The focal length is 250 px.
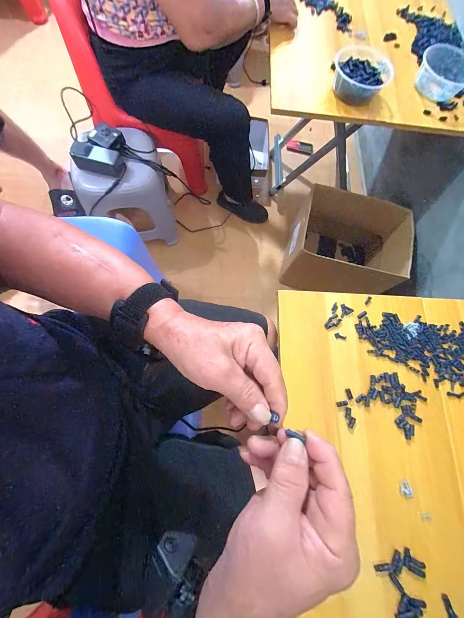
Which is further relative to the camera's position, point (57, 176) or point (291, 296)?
point (57, 176)

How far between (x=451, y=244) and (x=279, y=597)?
940 millimetres

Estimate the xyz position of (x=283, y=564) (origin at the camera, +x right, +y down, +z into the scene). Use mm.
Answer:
(31, 153, 149)

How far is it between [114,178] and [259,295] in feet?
2.12

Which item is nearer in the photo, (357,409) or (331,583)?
(331,583)

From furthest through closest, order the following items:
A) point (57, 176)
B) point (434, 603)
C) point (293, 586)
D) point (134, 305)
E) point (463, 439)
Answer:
point (57, 176) > point (463, 439) > point (434, 603) > point (134, 305) > point (293, 586)

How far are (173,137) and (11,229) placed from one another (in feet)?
2.93

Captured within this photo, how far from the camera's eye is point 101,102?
2.908 ft

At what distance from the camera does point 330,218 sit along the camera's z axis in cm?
98.8

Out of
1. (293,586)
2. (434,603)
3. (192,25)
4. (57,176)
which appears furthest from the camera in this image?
(57,176)

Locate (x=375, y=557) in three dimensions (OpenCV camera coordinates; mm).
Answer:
(211, 364, 365)

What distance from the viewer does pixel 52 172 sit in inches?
37.68

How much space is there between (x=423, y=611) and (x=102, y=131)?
125.3 cm

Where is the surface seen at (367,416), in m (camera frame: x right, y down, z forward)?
(0.230, 0.183, 0.422)

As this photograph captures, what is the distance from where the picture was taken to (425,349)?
462 millimetres

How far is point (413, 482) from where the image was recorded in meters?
0.40

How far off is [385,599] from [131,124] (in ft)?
4.35

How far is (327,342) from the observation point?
46.0 cm

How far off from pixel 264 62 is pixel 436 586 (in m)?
2.04

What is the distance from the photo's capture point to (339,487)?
167 mm

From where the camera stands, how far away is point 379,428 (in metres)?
0.42

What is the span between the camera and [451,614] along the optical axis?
0.35 metres

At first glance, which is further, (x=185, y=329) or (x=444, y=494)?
(x=444, y=494)
